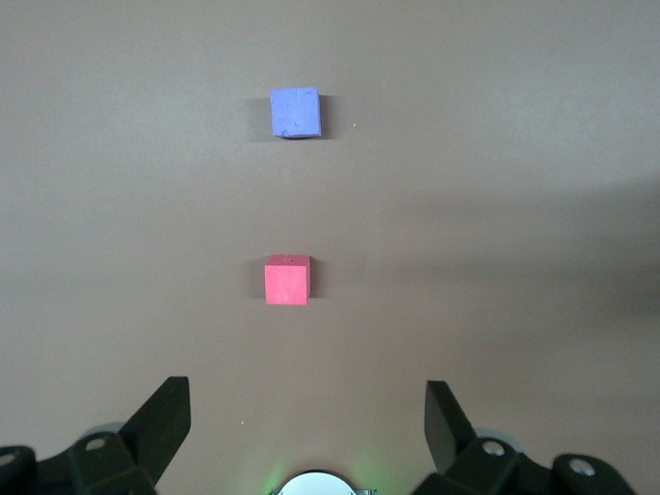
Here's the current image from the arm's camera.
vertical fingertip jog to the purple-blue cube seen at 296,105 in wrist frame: up 22 cm
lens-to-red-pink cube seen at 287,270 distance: 57 cm
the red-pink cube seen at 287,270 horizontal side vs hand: left
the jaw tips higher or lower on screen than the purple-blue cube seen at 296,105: lower
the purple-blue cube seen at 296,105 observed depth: 52 cm
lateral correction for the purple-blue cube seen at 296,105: left
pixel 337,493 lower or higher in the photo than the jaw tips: lower
